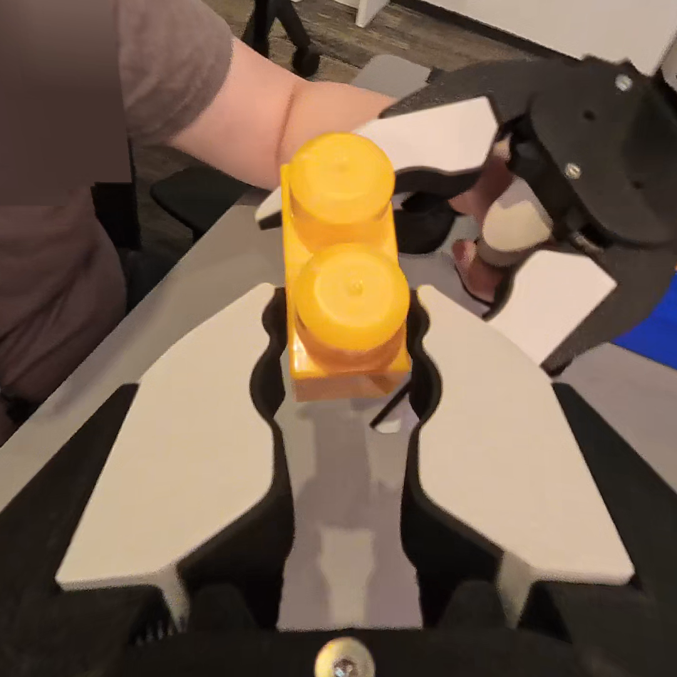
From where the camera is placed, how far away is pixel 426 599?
0.301 meters

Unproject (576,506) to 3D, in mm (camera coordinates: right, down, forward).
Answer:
(34, 23, 71)

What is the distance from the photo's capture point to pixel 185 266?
424 mm

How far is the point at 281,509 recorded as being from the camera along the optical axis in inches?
2.97

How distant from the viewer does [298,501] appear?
32.8 centimetres

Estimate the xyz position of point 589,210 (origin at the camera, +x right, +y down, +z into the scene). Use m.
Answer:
(0.085, -0.044, 0.166)

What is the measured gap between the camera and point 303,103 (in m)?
0.414

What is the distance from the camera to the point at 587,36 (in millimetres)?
2370

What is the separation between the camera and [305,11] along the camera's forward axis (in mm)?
2395

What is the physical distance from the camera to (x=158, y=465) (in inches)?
3.11

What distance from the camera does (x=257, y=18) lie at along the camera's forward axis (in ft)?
2.917

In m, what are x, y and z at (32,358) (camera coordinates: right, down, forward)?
(-0.227, 0.013, 0.385)
